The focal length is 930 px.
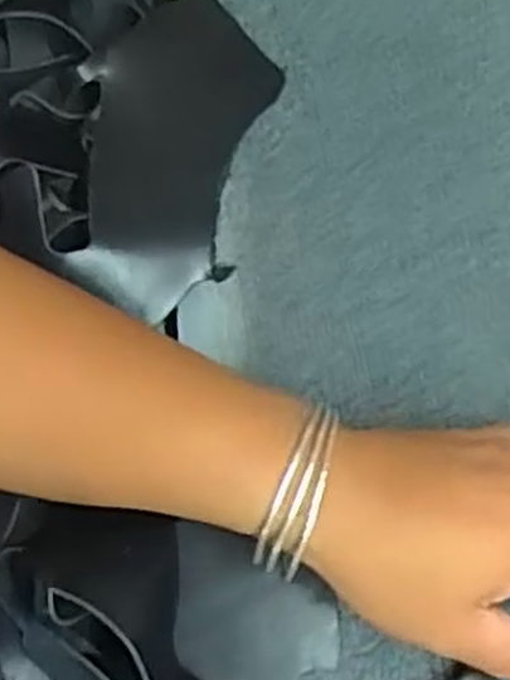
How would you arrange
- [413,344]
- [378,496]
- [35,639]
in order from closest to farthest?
[378,496] < [35,639] < [413,344]

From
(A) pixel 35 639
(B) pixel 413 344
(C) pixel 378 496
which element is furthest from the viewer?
(B) pixel 413 344

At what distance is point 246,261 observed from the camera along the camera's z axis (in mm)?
419

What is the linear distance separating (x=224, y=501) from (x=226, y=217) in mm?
141

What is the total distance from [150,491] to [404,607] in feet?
0.322

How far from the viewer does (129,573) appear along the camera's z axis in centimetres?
38.4

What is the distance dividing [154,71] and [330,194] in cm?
10.2

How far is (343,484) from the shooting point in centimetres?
33.3

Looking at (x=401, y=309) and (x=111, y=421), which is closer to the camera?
(x=111, y=421)

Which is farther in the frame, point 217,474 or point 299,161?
point 299,161

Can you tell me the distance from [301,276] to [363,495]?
0.122 m

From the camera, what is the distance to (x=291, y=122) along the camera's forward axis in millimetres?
435

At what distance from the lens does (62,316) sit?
0.338m

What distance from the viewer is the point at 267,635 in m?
0.383

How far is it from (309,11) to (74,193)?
0.148 meters

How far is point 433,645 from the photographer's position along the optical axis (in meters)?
0.347

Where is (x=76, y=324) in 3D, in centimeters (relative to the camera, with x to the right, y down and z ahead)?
(-6.5, -0.6, 33.8)

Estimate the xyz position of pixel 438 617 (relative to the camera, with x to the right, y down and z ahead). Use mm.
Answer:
(64, 96, 340)

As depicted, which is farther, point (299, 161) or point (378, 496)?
point (299, 161)

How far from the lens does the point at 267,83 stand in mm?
437

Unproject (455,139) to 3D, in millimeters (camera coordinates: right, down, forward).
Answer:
(96, -96, 439)

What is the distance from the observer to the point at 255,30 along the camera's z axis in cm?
44.1

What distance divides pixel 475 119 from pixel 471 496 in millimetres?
196
